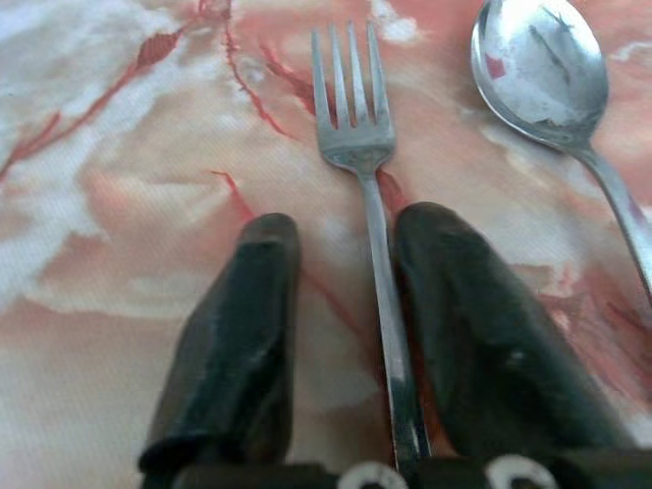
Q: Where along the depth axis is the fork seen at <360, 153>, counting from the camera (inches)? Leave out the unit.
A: 4.7
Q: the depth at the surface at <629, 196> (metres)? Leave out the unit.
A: 0.104
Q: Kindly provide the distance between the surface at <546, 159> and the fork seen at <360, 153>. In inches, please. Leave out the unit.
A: 2.1
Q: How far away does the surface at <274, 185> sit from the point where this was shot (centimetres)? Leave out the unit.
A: 11.8
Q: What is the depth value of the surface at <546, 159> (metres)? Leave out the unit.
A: 0.114
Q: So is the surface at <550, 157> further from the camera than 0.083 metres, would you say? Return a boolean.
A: True
